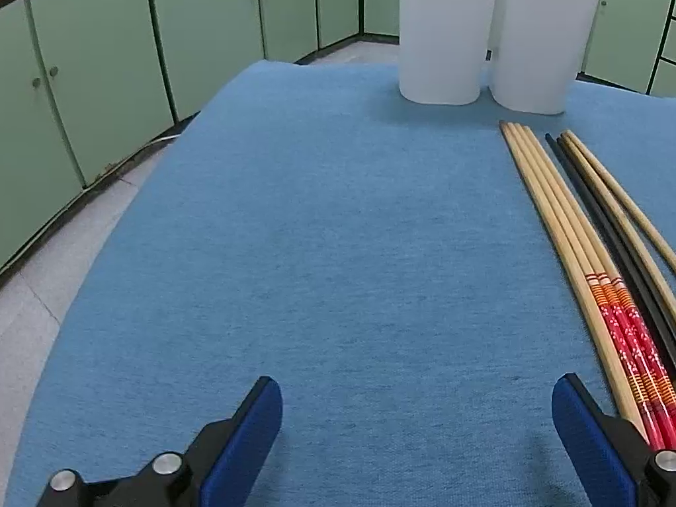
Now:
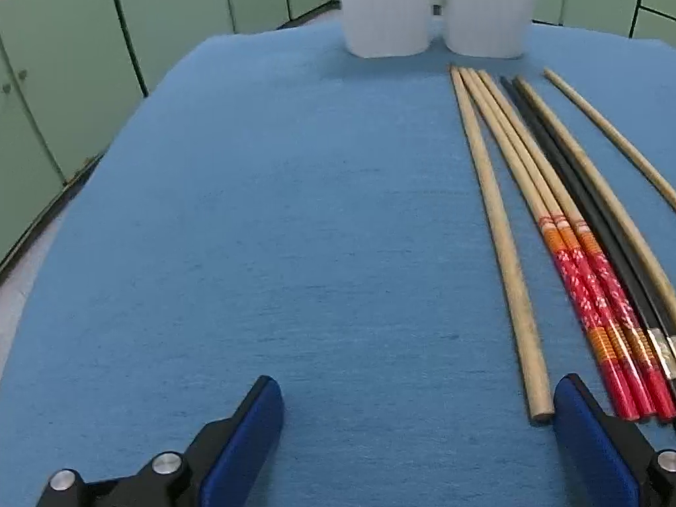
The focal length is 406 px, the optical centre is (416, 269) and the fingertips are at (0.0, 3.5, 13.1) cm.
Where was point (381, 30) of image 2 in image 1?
[435, 78]
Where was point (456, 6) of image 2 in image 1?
[506, 61]
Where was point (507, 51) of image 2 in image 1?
[550, 108]
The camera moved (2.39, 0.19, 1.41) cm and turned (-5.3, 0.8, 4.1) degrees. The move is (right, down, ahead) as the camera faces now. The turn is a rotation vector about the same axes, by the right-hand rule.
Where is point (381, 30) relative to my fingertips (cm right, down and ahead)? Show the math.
Match in image 1: (435, 78)
Lens distortion: too large to triangulate
Estimated depth ≈ 25.1 cm
Right of the camera ≈ -2.5 cm
Down from the camera ≈ -17.0 cm
Offset = (right, down, depth) - fingertips = (-2.5, -17.0, 25.1) - (0.0, 3.5, 13.1) = (-2.5, -20.5, 12.0) cm
Is that point where the fingertips would close? no
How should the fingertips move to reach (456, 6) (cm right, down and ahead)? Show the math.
Match in image 1: (506, 61)
Lens distortion: too large to triangulate
Estimated depth ≈ 24.5 cm
Right of the camera ≈ 2.8 cm
Down from the camera ≈ -18.8 cm
Offset = (right, down, depth) - fingertips = (2.8, -18.8, 24.5) - (0.0, 3.5, 13.1) = (2.8, -22.3, 11.4) cm
Is that point where the fingertips would close? no
